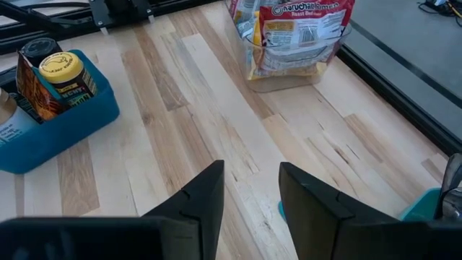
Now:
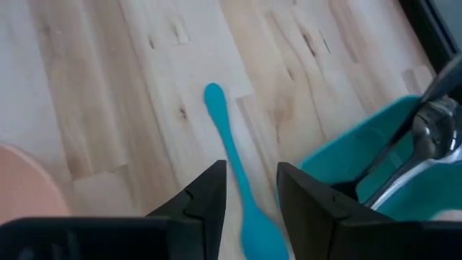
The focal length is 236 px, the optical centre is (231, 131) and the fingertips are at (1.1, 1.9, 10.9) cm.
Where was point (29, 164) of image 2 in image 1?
out of view
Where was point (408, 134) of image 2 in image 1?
[445, 217]
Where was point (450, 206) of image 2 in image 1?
out of view
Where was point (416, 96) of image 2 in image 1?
[438, 187]
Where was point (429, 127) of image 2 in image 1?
[458, 210]
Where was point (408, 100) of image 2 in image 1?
[434, 191]
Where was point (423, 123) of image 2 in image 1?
[452, 206]
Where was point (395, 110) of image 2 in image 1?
[427, 199]
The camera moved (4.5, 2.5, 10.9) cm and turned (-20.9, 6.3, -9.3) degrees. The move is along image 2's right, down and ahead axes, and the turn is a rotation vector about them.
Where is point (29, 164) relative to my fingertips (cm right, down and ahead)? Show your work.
Match in image 1: out of view, so can't triangulate
Estimated depth ~ 12.1 cm
Right of the camera = (x - centre x) * depth / focal length = (29 - 231) * 12.1 / 236 = -10.4 cm
Down from the camera = (y - centre y) * depth / focal length = (164 - 131) * 12.1 / 236 = 1.7 cm
Offset = (right, down, depth) - fingertips = (-10.4, 1.7, 12.1) - (1.1, 1.9, 10.9) = (-11.5, -0.2, 1.2) cm
Would closing now pinch that exact spot? no
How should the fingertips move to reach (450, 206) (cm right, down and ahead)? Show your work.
Match in image 1: out of view, so can't triangulate
Estimated depth ~ 19.4 cm
Right of the camera ~ 18.2 cm
Down from the camera ~ 6.3 cm
Offset = (right, down, depth) - fingertips = (18.2, 6.3, 19.4) - (1.1, 1.9, 10.9) = (17.1, 4.4, 8.5) cm
Would closing now pinch that exact spot? no
